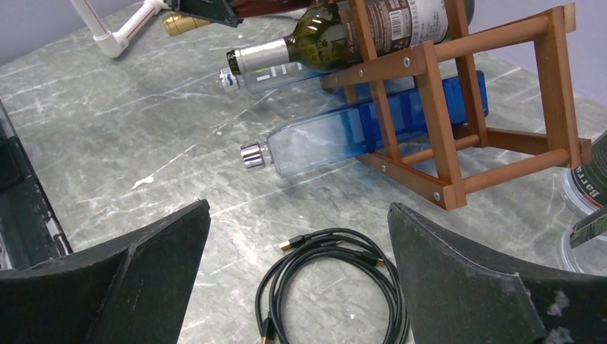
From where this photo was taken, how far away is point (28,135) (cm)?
53.8 cm.
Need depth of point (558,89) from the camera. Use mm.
238 mm.
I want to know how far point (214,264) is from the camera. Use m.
0.384 m.
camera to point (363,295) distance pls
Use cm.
35.0 cm.
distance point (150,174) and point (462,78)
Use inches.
17.4 in.
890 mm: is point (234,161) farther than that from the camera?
No.
